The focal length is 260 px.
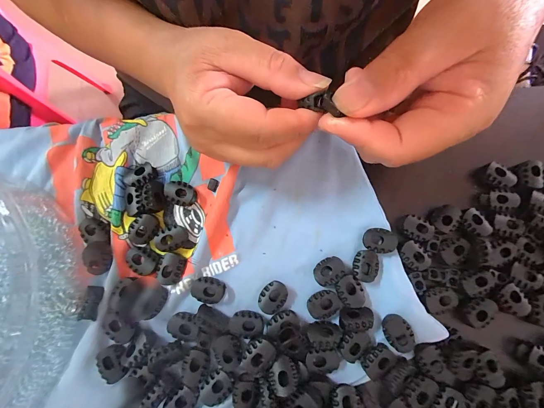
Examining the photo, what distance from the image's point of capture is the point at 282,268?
0.609 ft

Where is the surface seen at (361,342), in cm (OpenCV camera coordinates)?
(5.8, 9.1, 16.9)

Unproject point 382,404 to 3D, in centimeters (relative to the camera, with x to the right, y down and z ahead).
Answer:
(7.1, 12.8, 16.5)

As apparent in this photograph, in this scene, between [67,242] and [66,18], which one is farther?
[66,18]

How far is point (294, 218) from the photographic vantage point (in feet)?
0.632

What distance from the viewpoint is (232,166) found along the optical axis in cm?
19.2

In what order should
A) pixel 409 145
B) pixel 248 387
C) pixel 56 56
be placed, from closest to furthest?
pixel 409 145, pixel 248 387, pixel 56 56

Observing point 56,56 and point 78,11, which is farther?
point 56,56

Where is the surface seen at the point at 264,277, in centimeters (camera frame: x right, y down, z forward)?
(-0.5, 5.2, 18.4)

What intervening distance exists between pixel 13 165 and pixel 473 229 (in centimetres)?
34.1

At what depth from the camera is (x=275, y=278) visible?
0.602 ft

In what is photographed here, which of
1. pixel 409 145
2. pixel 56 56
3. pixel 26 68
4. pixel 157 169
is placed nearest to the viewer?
pixel 409 145

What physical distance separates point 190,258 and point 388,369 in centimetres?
15.0

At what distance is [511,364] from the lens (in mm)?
168

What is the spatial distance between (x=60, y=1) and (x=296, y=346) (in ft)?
1.021

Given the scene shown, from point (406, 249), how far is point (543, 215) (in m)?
0.099

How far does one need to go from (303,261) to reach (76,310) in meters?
0.157

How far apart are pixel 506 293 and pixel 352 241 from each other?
0.107 m

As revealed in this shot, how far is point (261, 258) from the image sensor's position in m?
0.186

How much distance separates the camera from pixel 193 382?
166mm

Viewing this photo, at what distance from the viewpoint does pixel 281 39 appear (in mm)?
196

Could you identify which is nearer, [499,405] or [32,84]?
[499,405]

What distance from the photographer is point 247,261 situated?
7.27 inches
